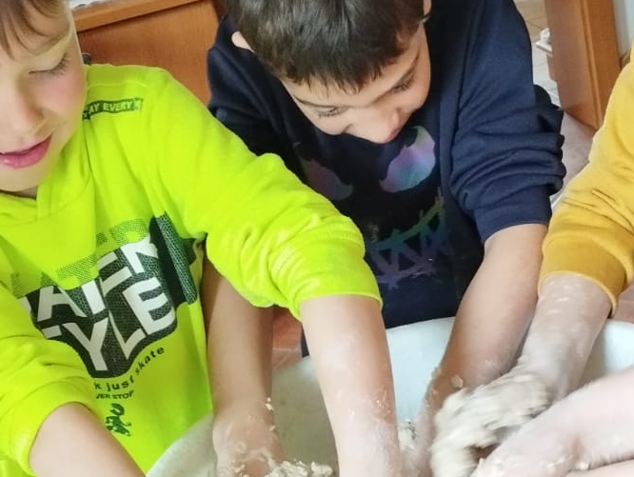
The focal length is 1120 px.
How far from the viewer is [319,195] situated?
0.95 metres

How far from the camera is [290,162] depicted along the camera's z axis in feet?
3.77

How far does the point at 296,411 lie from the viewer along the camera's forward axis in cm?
91

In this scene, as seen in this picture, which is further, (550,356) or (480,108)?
(480,108)

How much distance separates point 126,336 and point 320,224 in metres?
0.22

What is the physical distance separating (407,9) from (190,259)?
295 mm

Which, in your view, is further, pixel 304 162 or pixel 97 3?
pixel 97 3

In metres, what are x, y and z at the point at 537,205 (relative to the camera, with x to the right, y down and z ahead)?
(0.21, -0.03, 1.08)

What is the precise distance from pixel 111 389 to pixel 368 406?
289mm

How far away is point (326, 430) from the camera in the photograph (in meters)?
0.92

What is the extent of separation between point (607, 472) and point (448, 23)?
0.54m

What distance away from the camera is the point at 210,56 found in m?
1.17

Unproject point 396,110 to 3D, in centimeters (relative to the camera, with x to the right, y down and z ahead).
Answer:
(7, -12, 105)

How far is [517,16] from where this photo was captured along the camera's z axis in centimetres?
115

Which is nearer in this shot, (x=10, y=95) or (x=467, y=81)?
(x=10, y=95)

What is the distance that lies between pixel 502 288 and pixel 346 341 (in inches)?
9.1

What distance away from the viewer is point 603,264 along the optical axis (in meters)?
0.96

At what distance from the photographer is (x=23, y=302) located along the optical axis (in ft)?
3.11

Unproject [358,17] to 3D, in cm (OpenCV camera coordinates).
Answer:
(4, -19, 96)

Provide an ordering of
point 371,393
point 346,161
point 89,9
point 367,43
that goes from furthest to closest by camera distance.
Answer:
point 89,9 → point 346,161 → point 367,43 → point 371,393

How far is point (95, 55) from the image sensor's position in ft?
8.00

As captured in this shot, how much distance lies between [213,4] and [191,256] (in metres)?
1.48

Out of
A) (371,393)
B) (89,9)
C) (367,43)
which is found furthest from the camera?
(89,9)
